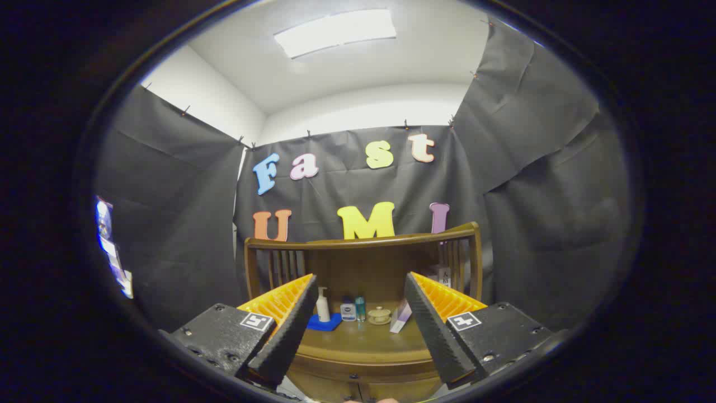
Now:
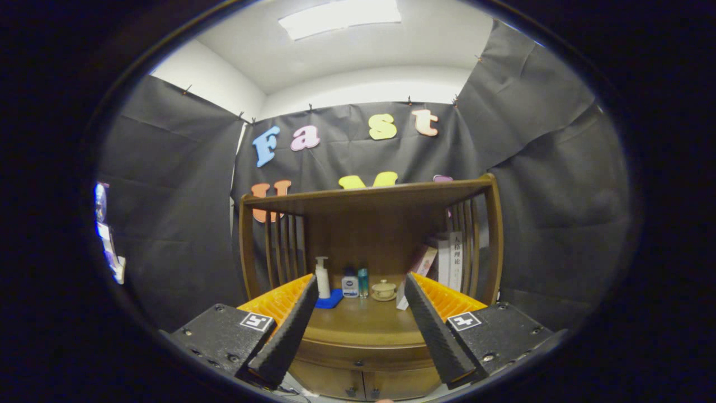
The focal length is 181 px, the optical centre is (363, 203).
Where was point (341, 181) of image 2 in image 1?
[339, 212]
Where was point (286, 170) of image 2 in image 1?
[286, 199]
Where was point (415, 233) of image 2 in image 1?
[409, 267]
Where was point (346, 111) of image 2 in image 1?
[343, 138]
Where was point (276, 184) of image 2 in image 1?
[277, 213]
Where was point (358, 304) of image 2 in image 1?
[355, 327]
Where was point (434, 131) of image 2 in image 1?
[430, 157]
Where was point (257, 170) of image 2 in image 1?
[258, 198]
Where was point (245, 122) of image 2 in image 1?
[245, 147]
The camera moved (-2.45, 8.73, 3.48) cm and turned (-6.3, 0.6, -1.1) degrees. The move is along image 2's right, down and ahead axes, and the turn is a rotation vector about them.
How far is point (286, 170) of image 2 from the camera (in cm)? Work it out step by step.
In image 1: (286, 199)
Lens distortion: too large to triangulate
Depth by eye ≈ 113.3 cm
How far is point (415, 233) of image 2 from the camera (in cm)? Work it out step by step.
In image 1: (409, 267)
Lens distortion: too large to triangulate
Depth by eye ≈ 61.5 cm
